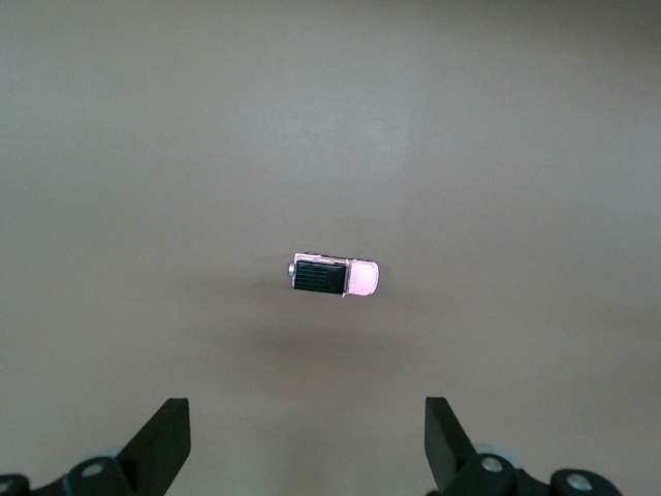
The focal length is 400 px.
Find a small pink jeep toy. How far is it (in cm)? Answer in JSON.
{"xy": [317, 273], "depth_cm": 56.9}
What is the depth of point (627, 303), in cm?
61.8
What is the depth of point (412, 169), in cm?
58.9
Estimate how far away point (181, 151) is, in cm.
58.6
